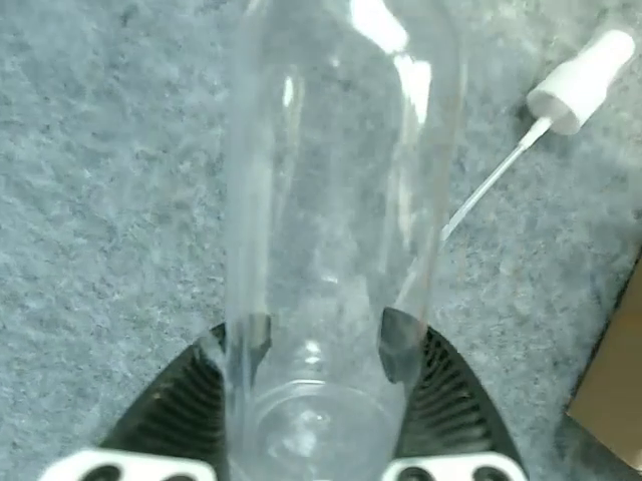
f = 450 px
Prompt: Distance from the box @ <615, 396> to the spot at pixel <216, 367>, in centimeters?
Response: 15.7 cm

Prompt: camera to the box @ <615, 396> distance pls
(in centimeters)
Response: 17.4 cm

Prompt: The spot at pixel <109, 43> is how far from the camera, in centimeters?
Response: 16.5 cm

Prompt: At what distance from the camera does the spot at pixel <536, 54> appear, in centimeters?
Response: 18.0 cm

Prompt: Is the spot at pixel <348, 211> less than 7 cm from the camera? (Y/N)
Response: N

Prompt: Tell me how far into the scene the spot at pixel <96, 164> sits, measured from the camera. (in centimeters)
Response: 16.8 cm

